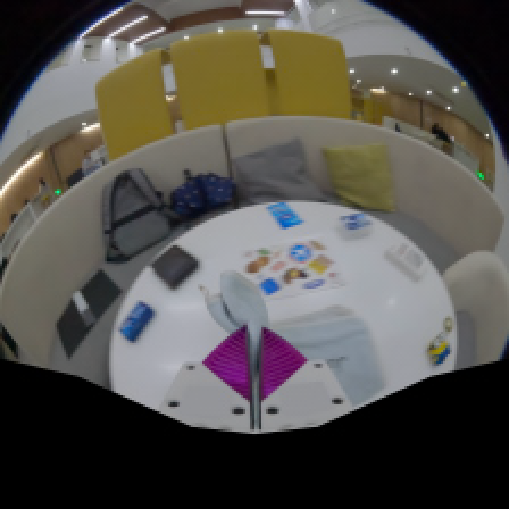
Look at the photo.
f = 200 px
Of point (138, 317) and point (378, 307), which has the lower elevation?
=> Point (378, 307).
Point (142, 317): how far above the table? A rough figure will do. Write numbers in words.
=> Two centimetres.
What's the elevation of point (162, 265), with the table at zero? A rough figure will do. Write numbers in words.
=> Two centimetres.
